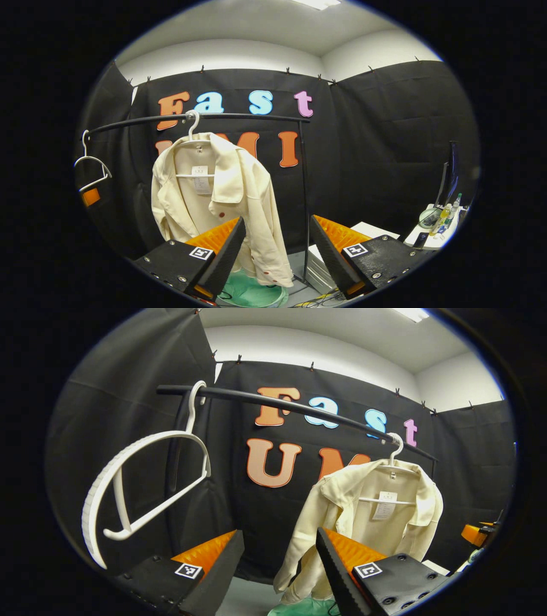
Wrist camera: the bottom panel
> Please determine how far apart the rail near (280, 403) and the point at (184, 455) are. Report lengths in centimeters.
The distance is about 70.0 cm.
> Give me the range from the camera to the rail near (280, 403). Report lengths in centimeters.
Looks like 26.2 cm.
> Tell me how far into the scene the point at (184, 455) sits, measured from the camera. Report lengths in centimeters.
Roughly 75.0 cm.
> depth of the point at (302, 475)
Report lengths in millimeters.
The point at (302, 475) sits about 985 mm away.
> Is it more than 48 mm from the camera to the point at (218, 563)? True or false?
true
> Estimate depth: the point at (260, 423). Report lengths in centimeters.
Around 98.9 cm.
